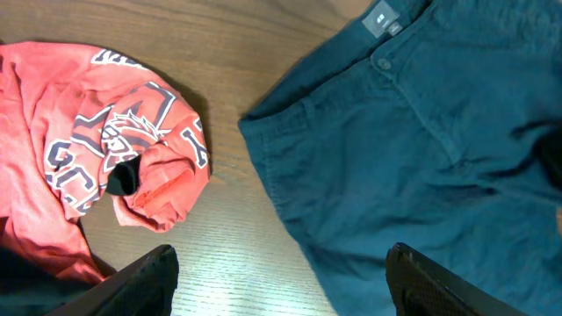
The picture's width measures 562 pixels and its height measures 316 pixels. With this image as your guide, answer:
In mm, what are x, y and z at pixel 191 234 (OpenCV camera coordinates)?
(-107, 90, 333)

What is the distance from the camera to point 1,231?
292 mm

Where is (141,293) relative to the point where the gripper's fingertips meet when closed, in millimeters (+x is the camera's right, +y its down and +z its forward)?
(-37, 3, -19)

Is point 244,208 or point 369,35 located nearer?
point 244,208

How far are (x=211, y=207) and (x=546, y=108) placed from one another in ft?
1.469

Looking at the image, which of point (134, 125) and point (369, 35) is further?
point (369, 35)

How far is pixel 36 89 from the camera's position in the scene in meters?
0.294

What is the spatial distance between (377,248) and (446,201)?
107mm

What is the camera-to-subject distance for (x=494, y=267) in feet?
1.163

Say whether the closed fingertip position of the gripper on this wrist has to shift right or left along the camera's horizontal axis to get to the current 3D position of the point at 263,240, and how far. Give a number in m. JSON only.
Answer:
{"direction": "left", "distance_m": 0.022}

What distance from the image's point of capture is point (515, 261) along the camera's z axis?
355 mm

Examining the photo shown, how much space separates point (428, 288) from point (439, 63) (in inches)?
14.74

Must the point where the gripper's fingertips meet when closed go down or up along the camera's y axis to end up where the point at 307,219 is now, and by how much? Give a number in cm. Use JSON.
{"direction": "down", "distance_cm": 4.1}

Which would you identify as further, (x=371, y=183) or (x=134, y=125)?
(x=371, y=183)

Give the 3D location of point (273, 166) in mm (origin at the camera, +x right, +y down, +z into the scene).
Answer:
(-12, 10, 345)

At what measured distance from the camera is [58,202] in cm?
29.5

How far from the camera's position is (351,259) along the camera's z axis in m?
0.343

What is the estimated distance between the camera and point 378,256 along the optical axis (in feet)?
1.135

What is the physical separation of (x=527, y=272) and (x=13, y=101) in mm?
617

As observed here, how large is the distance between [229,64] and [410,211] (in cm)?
28.8

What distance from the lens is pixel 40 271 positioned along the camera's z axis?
29.3cm

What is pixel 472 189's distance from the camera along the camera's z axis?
36.1cm

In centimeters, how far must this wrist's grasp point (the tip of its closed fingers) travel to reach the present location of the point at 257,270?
26.4

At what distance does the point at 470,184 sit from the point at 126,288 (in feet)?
1.321

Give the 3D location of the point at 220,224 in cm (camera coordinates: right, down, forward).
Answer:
(-7.4, 7.8, 33.7)
